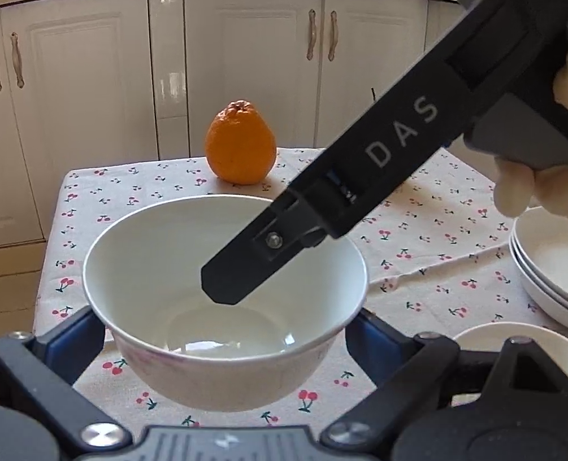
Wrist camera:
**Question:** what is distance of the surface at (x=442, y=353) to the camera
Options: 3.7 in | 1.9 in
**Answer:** 3.7 in

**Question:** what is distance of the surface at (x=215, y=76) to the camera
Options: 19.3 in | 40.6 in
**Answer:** 40.6 in

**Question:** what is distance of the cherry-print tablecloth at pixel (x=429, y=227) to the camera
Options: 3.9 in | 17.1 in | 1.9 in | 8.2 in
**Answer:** 17.1 in

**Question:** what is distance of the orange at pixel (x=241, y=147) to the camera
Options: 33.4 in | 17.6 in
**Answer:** 17.6 in

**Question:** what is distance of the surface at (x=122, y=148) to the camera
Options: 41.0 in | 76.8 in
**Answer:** 41.0 in

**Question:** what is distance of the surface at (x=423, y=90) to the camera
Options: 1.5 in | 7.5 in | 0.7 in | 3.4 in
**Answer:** 3.4 in

